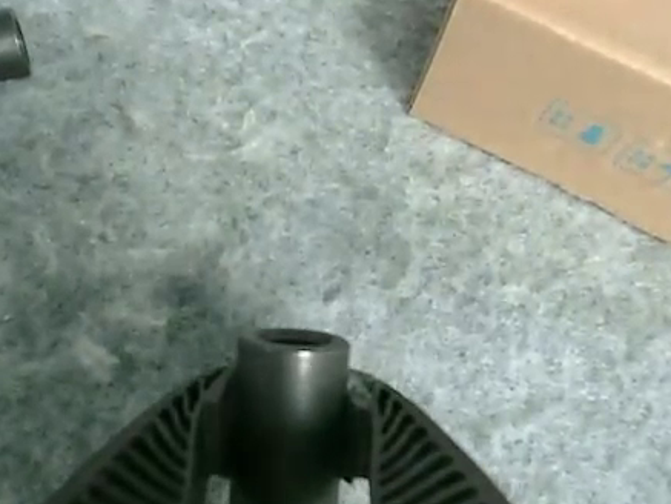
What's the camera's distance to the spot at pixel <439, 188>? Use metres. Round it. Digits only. 0.20
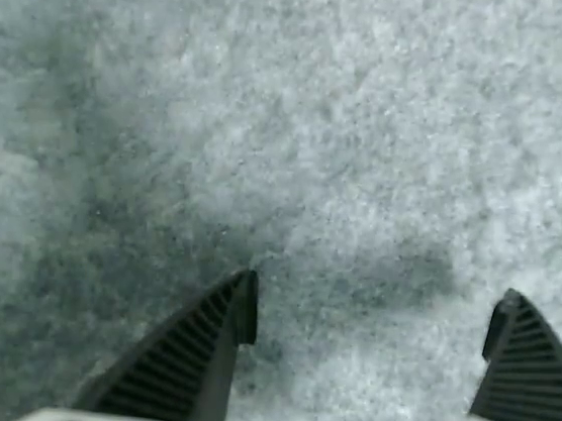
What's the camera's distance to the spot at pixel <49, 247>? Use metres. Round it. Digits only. 0.14
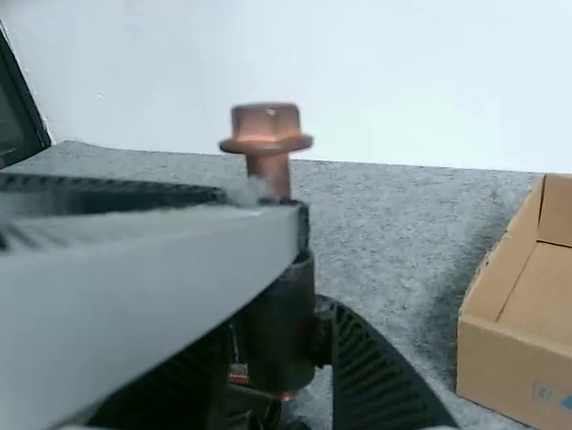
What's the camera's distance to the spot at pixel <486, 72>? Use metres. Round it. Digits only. 0.37
